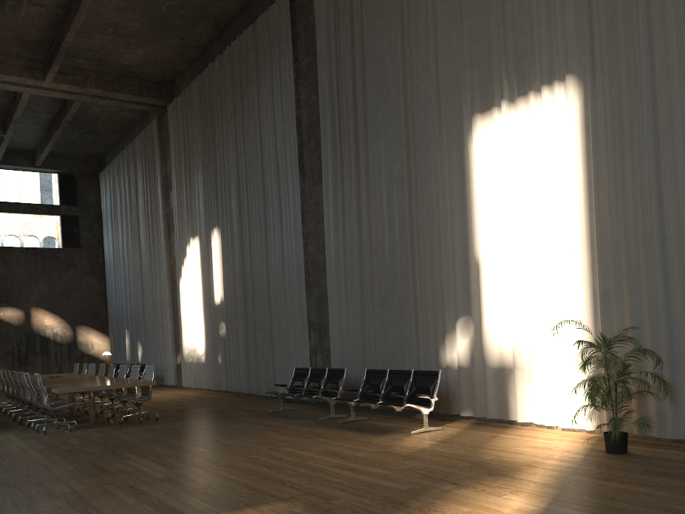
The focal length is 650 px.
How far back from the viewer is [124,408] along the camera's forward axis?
12482 millimetres

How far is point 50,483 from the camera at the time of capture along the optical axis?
21.6 feet

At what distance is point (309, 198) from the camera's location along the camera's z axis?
13.8 meters

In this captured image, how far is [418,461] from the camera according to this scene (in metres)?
6.73

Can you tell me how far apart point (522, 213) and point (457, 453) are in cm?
346

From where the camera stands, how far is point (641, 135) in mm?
7407

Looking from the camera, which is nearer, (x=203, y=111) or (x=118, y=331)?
(x=203, y=111)

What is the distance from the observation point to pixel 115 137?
2561 cm

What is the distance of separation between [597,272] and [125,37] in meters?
14.4

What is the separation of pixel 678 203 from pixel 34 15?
50.1 ft

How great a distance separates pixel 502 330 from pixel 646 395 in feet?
8.67

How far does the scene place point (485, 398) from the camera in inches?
360

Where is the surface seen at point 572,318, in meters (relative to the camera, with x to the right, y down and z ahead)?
(2.87, 0.77, 8.05)

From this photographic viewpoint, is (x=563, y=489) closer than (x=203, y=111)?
Yes

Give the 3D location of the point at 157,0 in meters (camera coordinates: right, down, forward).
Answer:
(-4.27, -5.87, 15.99)

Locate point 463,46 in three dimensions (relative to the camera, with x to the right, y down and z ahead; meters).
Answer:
(1.76, -3.02, 9.90)

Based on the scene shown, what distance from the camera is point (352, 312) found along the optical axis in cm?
1205

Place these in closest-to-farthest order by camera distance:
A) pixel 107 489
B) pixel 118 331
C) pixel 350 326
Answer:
pixel 107 489, pixel 350 326, pixel 118 331

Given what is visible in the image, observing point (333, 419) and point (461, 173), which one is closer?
point (461, 173)

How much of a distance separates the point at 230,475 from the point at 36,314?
2284cm

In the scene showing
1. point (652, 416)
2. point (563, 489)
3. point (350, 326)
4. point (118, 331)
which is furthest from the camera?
point (118, 331)

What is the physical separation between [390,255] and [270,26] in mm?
6751

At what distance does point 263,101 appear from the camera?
15283 millimetres
